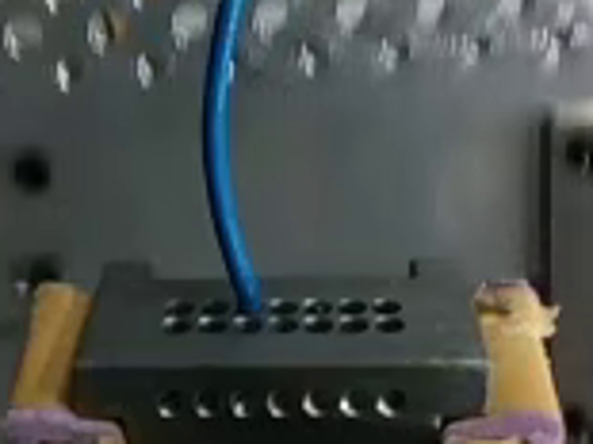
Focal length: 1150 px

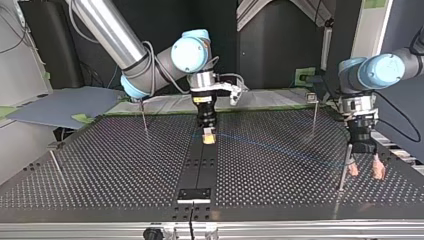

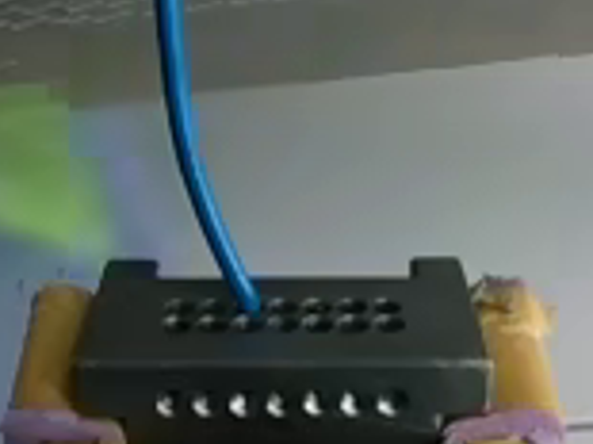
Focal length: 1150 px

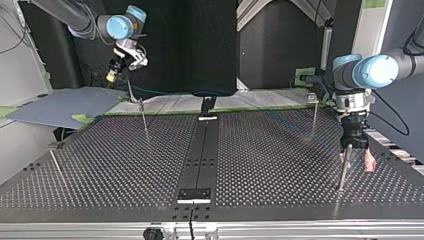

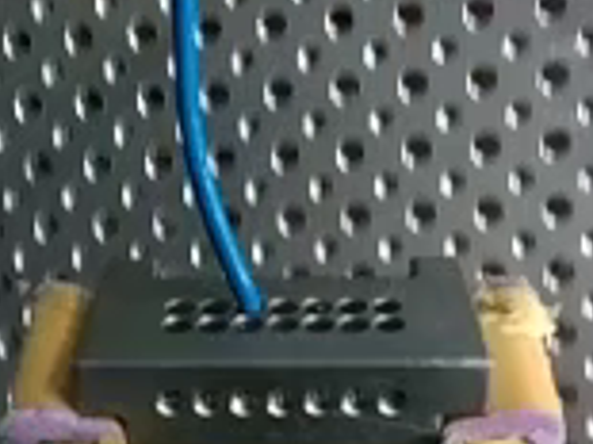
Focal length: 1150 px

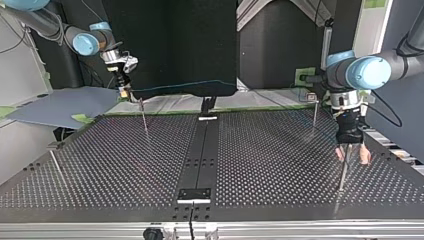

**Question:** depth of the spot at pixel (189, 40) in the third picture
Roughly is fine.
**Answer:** about 21 inches

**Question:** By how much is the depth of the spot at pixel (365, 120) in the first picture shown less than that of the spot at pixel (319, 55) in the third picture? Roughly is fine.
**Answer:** 10 inches

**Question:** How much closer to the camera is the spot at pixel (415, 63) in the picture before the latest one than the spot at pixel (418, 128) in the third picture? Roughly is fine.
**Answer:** 11 inches

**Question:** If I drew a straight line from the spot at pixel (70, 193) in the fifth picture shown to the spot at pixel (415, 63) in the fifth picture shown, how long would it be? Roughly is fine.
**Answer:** about 4 inches

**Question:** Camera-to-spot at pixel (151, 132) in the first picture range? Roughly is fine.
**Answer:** about 11 inches

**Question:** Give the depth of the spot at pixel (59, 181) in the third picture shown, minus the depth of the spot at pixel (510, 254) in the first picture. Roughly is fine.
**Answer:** 13 inches

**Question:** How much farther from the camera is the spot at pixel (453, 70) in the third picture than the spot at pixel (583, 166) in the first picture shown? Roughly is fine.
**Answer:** 11 inches

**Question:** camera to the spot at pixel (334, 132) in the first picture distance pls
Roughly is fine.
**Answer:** about 11 inches

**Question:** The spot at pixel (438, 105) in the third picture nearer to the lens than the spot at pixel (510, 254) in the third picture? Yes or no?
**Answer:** yes

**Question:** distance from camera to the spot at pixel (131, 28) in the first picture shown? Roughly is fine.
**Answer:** about 11 inches

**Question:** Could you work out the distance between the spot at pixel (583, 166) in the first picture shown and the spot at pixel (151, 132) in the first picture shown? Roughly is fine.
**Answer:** about 4 inches

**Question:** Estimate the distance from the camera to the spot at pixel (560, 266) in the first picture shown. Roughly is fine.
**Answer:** about 12 inches

